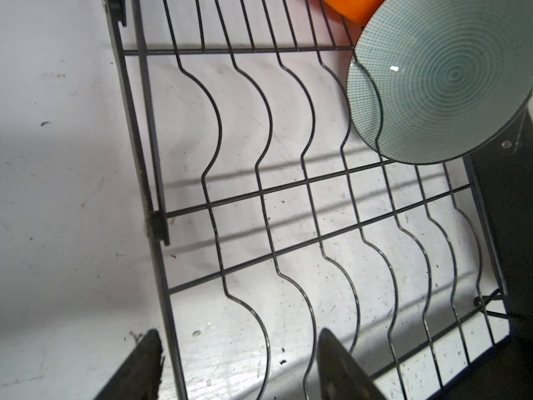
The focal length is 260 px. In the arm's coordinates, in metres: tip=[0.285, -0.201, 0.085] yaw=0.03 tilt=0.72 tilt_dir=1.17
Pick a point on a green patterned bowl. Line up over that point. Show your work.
Green patterned bowl: at (453, 47)
Going straight down, the gripper lands at: (195, 301)
Error right in the picture ≈ 0.151 m
Error up in the picture ≈ 0.149 m
Picture right, in the arm's axes = (cos(yaw), sin(yaw)) = (cos(0.03), sin(0.03)) = (1.000, 0.030)
Picture up, in the arm's axes = (-sin(yaw), cos(yaw)) = (-0.030, 1.000)
Move = error right × picture right + error up × picture up = 0.151 × (1.000, 0.030) + 0.149 × (-0.030, 1.000) = (0.147, 0.154) m
Goal = tip + move = (0.285, -0.201) + (0.147, 0.154) = (0.432, -0.047) m
Length of the move = √(0.147² + 0.154²) = 0.213 m
Lined up before moving (within 0.02 m)? 0.213 ≥ 0.02, so no
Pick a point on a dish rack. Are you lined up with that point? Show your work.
Dish rack: at (301, 233)
Going straight down, the gripper lands at: (195, 301)
Error right in the picture ≈ 0.073 m
Error up in the picture ≈ 0.039 m
Picture right, in the arm's axes = (cos(yaw), sin(yaw)) = (cos(0.03), sin(0.03)) = (1.000, 0.030)
Picture up, in the arm's axes = (-sin(yaw), cos(yaw)) = (-0.030, 1.000)
Move = error right × picture right + error up × picture up = 0.073 × (1.000, 0.030) + 0.039 × (-0.030, 1.000) = (0.072, 0.041) m
Goal = tip + move = (0.285, -0.201) + (0.072, 0.041) = (0.357, -0.160) m
Length of the move = √(0.072² + 0.041²) = 0.083 m
Lined up (within 0.02 m)? 0.083 ≥ 0.02, so no
